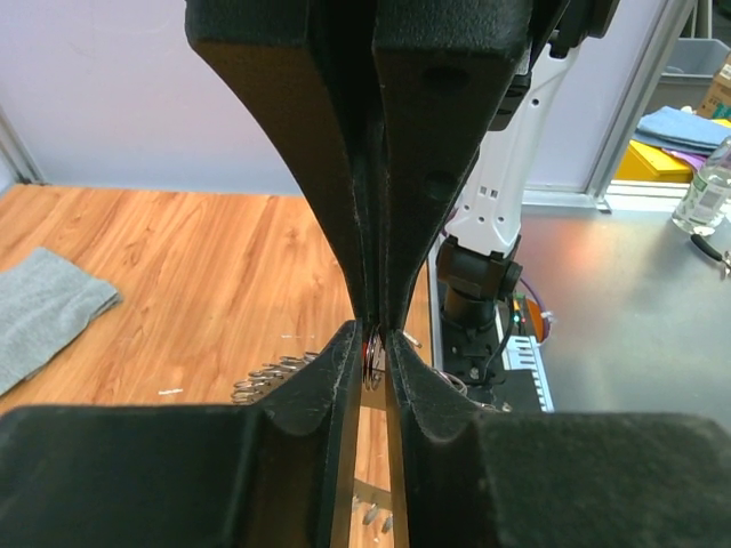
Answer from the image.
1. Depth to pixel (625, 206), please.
Approximately 30 inches.
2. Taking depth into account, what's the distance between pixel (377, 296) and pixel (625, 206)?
Approximately 30 inches.
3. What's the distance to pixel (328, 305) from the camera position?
Approximately 23 inches.
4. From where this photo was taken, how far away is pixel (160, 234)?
Approximately 27 inches.
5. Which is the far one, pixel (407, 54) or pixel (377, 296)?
Pixel (377, 296).
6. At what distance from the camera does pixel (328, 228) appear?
Approximately 5 inches.
